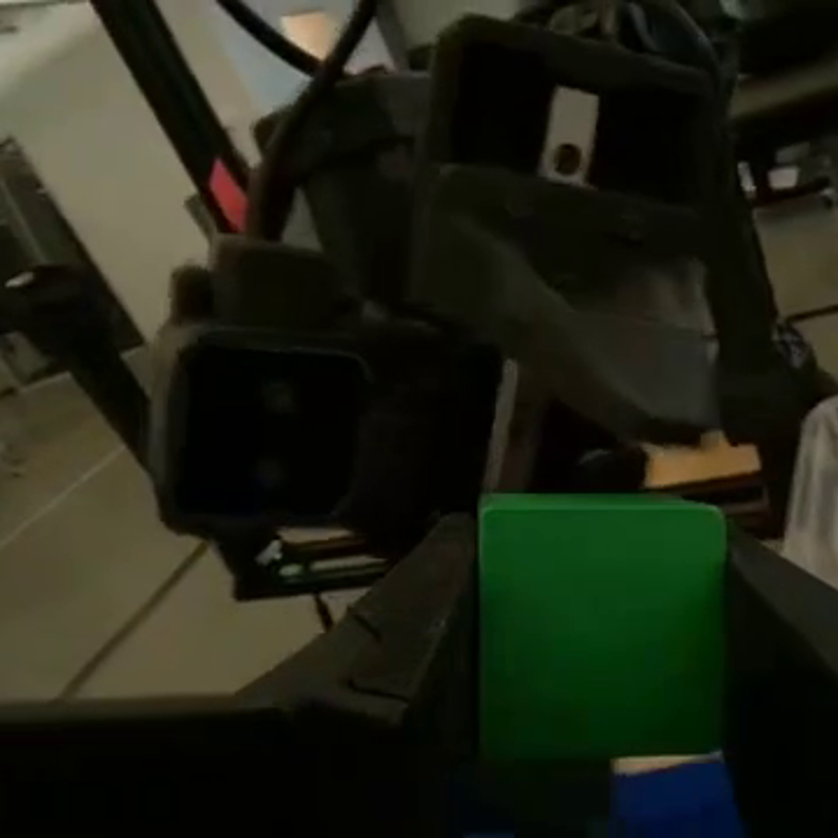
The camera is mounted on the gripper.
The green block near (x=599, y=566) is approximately 1 in in width.
